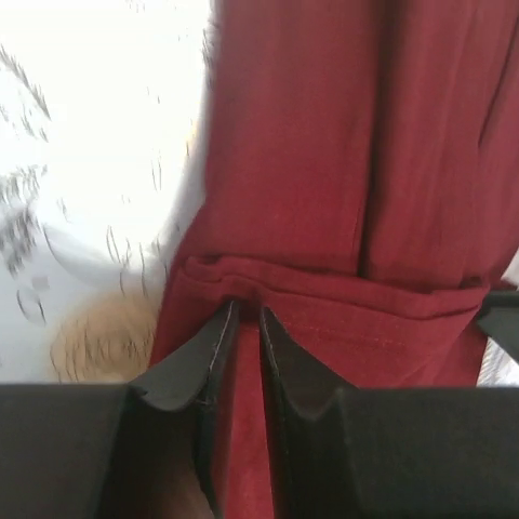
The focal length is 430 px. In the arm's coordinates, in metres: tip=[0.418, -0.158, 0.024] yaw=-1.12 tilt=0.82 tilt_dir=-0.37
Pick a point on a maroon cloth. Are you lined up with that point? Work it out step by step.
Maroon cloth: pixel (385, 135)
Where the gripper would land if lowered vertically: (244, 314)
Offset right in the image ≈ 0.066 m
Offset up in the image ≈ 0.058 m
Image right, in the arm's axes = (cos(yaw), sin(yaw)) = (cos(-1.12), sin(-1.12)) = (0.436, -0.900)
Image up, in the arm's axes = (-sin(yaw), cos(yaw)) = (0.900, 0.436)
Move = offset right · image right + offset up · image up = 0.066 · (0.436, -0.900) + 0.058 · (0.900, 0.436) = (0.081, -0.034) m
Target = tip + move = (0.418, -0.158) + (0.081, -0.034) = (0.499, -0.192) m
Length of the move = √(0.081² + (-0.034)²) = 0.088 m
Lined up (within 0.02 m)? 0.088 ≥ 0.02, so no
